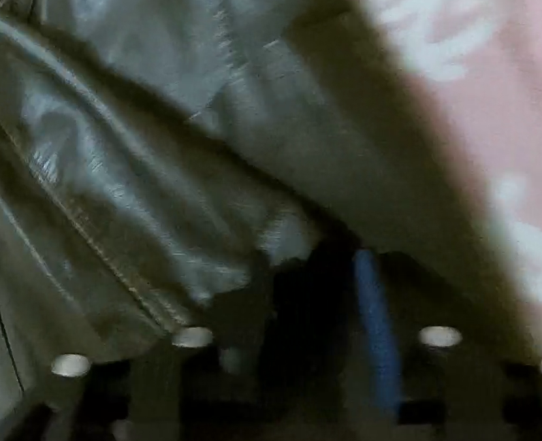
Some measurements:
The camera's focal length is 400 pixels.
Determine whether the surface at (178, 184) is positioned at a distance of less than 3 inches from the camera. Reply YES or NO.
NO

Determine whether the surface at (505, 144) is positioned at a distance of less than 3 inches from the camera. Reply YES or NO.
NO

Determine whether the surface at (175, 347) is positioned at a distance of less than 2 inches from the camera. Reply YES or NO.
NO

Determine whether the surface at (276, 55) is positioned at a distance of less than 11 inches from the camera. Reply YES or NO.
YES

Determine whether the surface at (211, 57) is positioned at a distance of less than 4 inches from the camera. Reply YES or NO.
NO

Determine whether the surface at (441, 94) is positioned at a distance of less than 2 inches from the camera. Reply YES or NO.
NO

